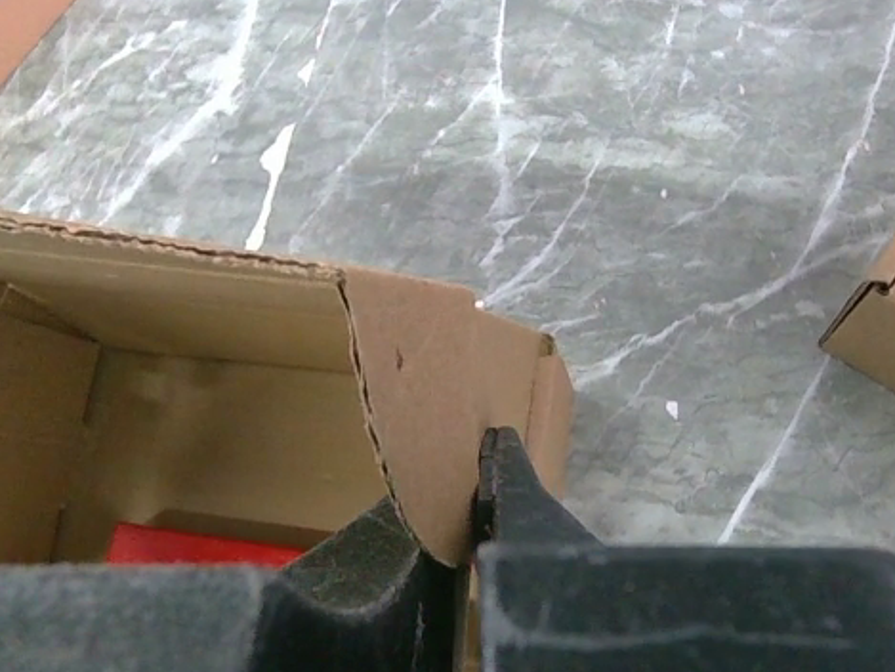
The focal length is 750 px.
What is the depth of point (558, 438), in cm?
22.3
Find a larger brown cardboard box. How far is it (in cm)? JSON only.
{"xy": [121, 377], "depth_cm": 26.7}
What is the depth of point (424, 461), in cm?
9.5
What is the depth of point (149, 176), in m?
0.300
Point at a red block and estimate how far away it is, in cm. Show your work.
Position in the image: (138, 543)
Edges: (111, 543), (281, 546)
Size in the image = sqrt((281 - 111)^2 + (546 - 543)^2) = 170 px
True size: about 5.6 cm
Depth = focal length * true size / size in the image = 750 * 5.6 / 170 = 24.7 cm
